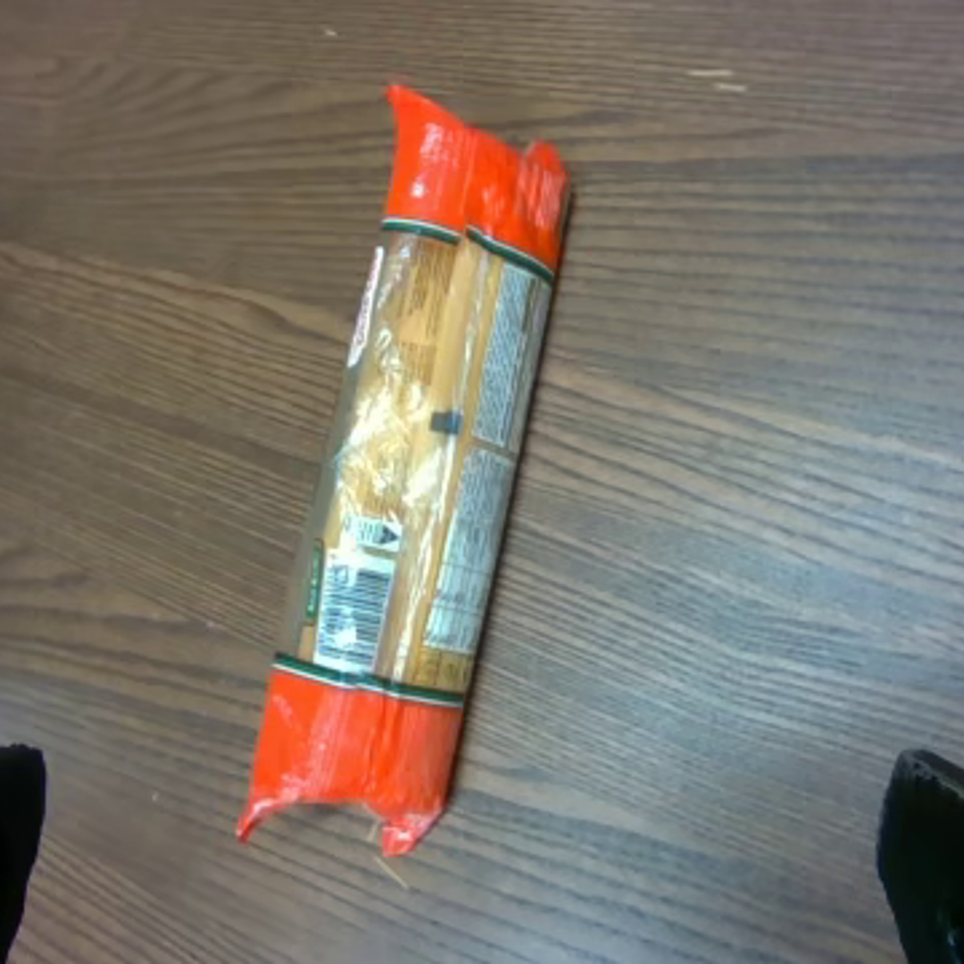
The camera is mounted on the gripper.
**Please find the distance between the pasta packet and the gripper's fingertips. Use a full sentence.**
The pasta packet is located 0.248 m from the end effector's fingertips.

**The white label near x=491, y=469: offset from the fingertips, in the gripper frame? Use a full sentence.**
It's 0.013 m to the right, 0.073 m down and 0.253 m forward.

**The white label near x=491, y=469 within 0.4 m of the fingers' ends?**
Yes.

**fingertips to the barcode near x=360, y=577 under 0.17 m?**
No.

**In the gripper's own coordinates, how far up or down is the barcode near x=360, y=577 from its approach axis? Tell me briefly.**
The gripper should go 0.100 m down.

